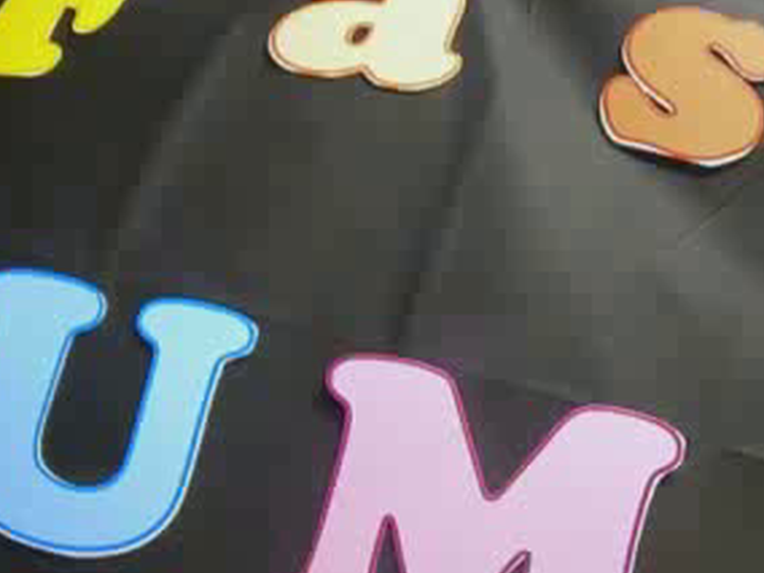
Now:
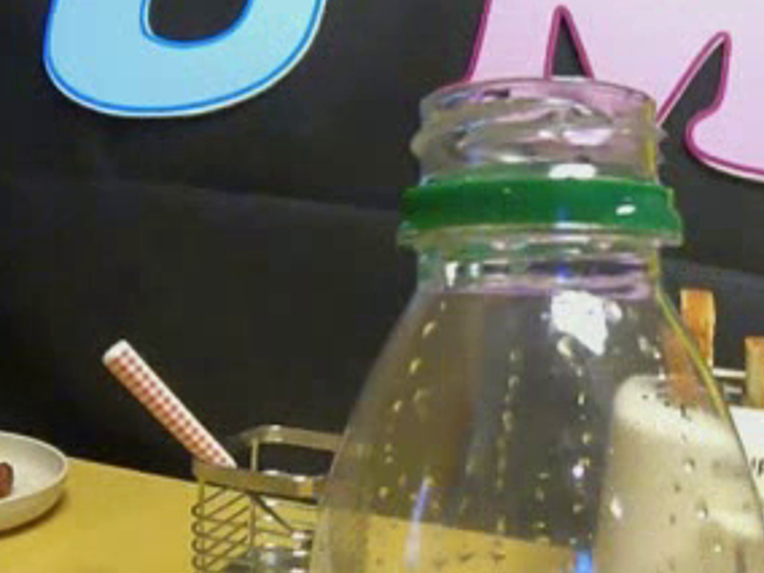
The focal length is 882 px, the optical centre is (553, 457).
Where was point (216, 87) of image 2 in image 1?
[93, 536]
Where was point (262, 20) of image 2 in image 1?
[137, 477]
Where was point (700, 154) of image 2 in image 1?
out of view
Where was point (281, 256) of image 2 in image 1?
out of view
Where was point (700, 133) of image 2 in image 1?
out of view
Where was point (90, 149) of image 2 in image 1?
out of view
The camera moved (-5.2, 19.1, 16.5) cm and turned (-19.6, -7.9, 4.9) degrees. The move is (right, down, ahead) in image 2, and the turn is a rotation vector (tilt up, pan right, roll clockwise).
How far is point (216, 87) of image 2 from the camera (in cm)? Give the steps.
Same point in image 1: (93, 536)
Lens distortion: too large to triangulate
Estimated depth ≈ 63.6 cm
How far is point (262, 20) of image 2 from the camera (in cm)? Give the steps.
Same point in image 1: (137, 477)
Lens distortion: too large to triangulate
Estimated depth ≈ 62.1 cm
